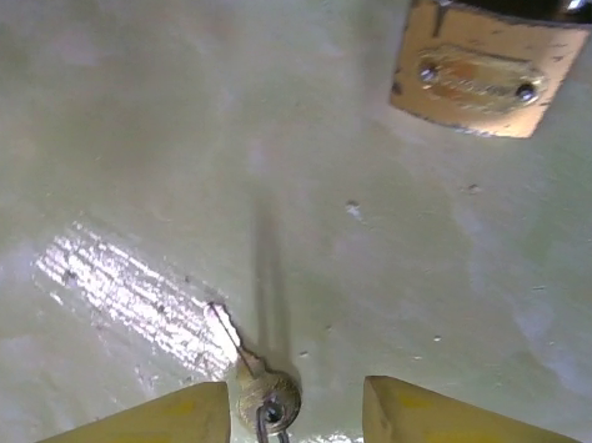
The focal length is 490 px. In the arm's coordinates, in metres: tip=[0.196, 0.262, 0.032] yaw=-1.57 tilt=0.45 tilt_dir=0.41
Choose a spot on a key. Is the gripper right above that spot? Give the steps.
Key: pixel (247, 371)
Where the gripper would land: (312, 364)
Gap right in the image ≈ -0.016 m
Gap up in the image ≈ -0.002 m
Image right, in the arm's axes = (cos(yaw), sin(yaw)) = (cos(-1.57), sin(-1.57)) = (0.001, -1.000)
Image up, in the arm's axes = (-sin(yaw), cos(yaw)) = (1.000, 0.001)
Move = gap right × image right + gap up × image up = -0.016 × (0.001, -1.000) + (-0.002) × (1.000, 0.001) = (-0.002, 0.016) m
Target = tip + move = (0.196, 0.262) + (-0.002, 0.016) = (0.194, 0.278) m
Length of the move = √((-0.002)² + 0.016²) = 0.016 m
Lined up (within 0.02 m)? 0.016 < 0.02, so yes
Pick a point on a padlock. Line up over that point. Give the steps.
Padlock: pixel (490, 68)
Where the gripper would land: (312, 364)
Gap right in the image ≈ 0.035 m
Gap up in the image ≈ 0.061 m
Image right, in the arm's axes = (cos(yaw), sin(yaw)) = (cos(-1.57), sin(-1.57)) = (0.001, -1.000)
Image up, in the arm's axes = (-sin(yaw), cos(yaw)) = (1.000, 0.001)
Move = gap right × image right + gap up × image up = 0.035 × (0.001, -1.000) + 0.061 × (1.000, 0.001) = (0.061, -0.035) m
Target = tip + move = (0.196, 0.262) + (0.061, -0.035) = (0.257, 0.227) m
Length of the move = √(0.061² + (-0.035)²) = 0.070 m
Lined up before moving (within 0.02 m)? 0.070 ≥ 0.02, so no
